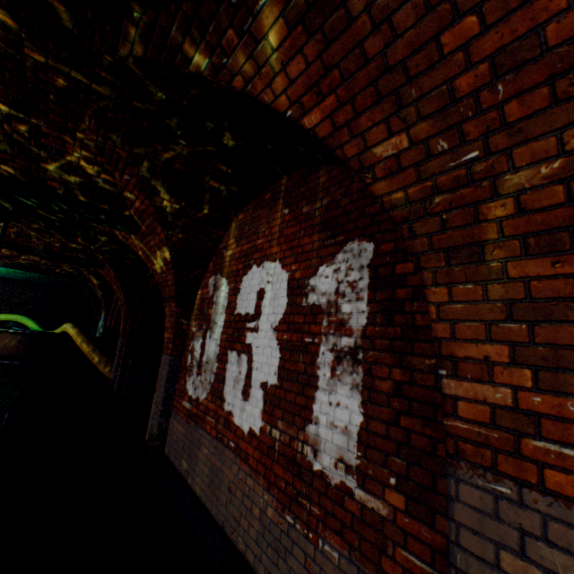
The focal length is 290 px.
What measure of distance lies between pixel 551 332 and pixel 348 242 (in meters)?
1.57

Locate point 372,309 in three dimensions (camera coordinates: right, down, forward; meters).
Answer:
(0.65, 0.17, 2.18)

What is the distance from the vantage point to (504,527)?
1196mm

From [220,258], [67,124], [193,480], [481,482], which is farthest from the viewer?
[220,258]

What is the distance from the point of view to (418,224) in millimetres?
1573

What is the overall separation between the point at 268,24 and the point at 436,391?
91.4 inches

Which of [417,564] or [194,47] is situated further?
[194,47]

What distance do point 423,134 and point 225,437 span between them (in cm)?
353

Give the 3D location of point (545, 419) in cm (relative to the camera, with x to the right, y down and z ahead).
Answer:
(104, 53, 115)

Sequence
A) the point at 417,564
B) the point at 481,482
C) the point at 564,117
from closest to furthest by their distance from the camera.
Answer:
the point at 564,117, the point at 481,482, the point at 417,564

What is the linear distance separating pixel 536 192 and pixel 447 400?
1018 millimetres

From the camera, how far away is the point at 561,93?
1.06 metres

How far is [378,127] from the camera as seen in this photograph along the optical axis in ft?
5.16

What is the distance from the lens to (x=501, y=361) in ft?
4.22

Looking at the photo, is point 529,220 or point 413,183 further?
point 413,183

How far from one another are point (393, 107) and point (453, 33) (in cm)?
34

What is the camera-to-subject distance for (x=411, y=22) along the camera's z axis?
4.16ft

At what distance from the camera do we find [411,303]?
195 centimetres

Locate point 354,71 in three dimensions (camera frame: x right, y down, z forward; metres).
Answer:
(0.36, -1.14, 1.51)

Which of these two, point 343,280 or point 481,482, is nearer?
point 481,482

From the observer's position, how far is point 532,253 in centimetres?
122

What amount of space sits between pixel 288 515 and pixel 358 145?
2.86 meters

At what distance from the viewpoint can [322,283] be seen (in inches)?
105
